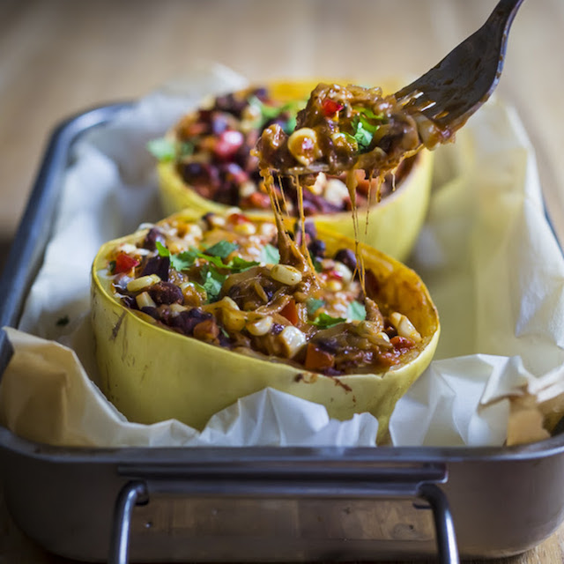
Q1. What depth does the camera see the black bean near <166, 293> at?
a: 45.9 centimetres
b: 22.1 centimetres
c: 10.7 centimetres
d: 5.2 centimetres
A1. a

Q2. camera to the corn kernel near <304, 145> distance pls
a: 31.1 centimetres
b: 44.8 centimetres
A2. b

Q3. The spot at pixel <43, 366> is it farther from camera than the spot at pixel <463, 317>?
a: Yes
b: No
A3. b

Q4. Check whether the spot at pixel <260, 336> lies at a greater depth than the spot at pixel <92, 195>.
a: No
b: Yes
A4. a

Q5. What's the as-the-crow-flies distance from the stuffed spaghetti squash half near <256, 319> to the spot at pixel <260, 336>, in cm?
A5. 0.7 centimetres

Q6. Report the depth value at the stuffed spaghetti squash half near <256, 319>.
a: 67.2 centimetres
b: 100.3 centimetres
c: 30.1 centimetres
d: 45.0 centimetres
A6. d

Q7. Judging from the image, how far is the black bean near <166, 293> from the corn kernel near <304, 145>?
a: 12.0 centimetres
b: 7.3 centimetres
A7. b

